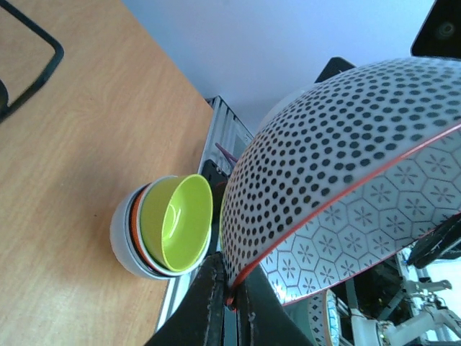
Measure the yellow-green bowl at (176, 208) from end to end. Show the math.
Physical size ≈ 10.7 cm
Edges: (176, 176), (176, 271)
Apparent size = 271 - 176 = 95 px
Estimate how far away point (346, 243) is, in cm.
12.6
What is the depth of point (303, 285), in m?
0.121
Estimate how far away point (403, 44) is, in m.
0.553
